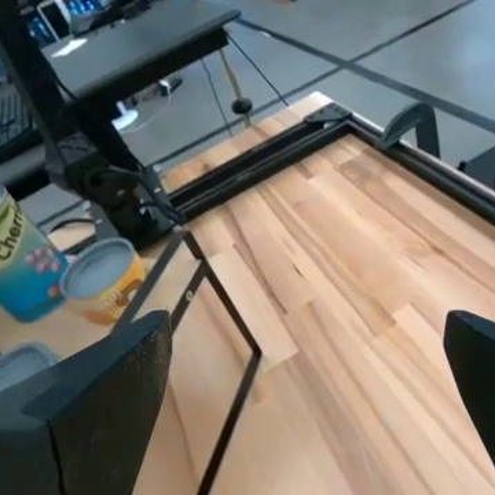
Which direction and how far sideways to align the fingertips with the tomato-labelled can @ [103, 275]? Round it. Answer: For the tomato-labelled can @ [103, 275]: 14 cm left.
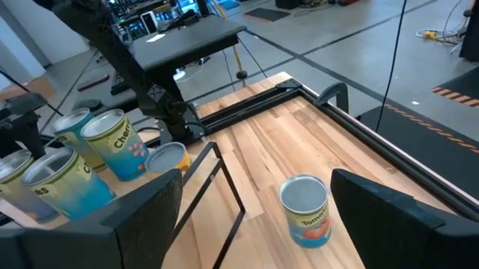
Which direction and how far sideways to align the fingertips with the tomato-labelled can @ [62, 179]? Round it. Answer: For the tomato-labelled can @ [62, 179]: 23 cm left.
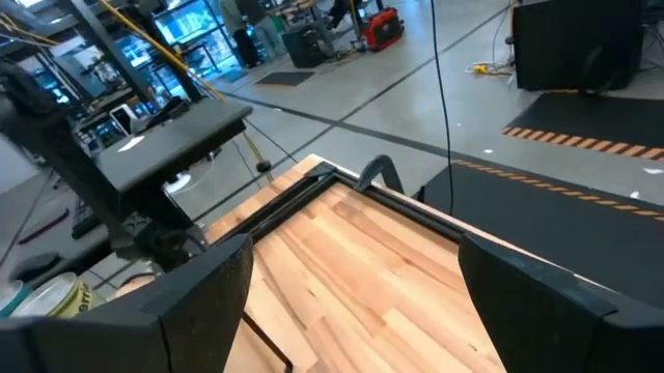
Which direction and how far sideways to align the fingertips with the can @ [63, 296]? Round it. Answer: For the can @ [63, 296]: 27 cm left.
